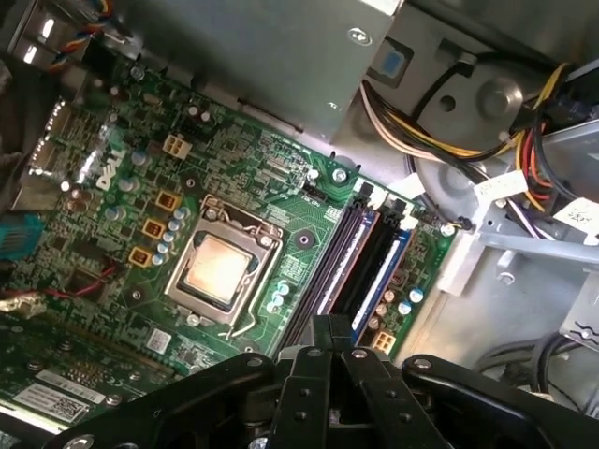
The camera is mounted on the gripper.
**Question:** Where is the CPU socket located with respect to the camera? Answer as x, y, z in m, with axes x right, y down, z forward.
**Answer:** -0.042, 0.019, 0.217

